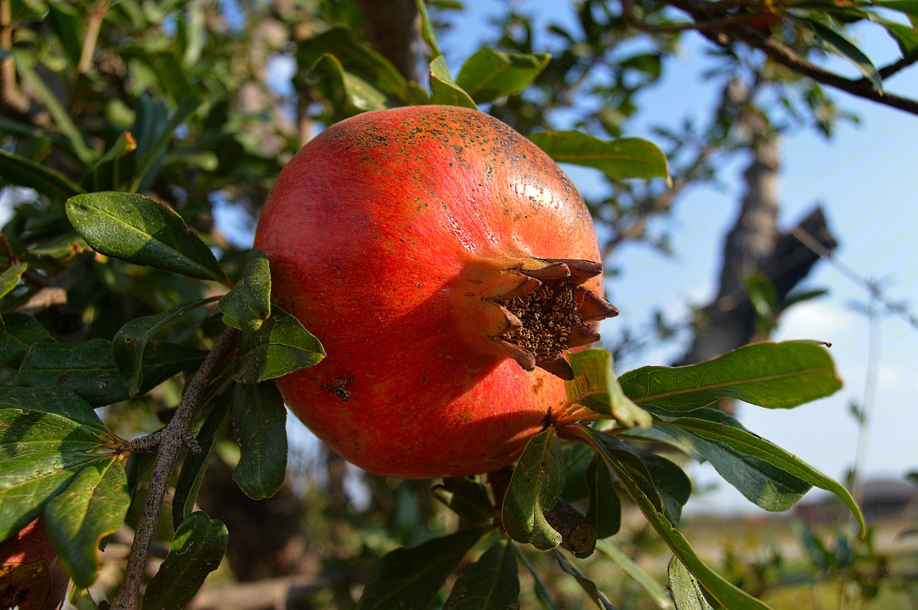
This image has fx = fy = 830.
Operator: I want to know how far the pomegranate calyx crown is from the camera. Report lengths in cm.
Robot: The camera is separated from the pomegranate calyx crown by 19.6 centimetres.
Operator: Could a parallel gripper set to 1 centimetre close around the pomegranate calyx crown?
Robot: no
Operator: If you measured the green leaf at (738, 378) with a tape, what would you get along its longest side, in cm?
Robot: Measured along its longest side, the green leaf at (738, 378) is about 4.7 centimetres.
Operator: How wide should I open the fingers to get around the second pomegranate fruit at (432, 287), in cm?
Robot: The width of the second pomegranate fruit at (432, 287) is 8.7 centimetres.
